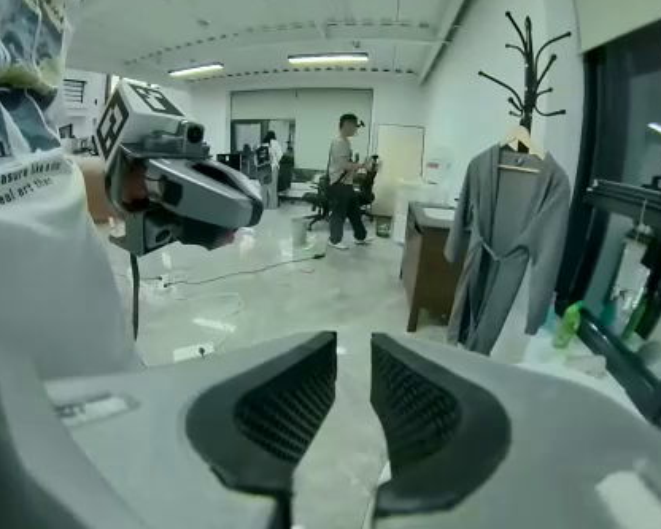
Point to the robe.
(x=496, y=235)
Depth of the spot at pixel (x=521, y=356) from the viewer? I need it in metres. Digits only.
0.85
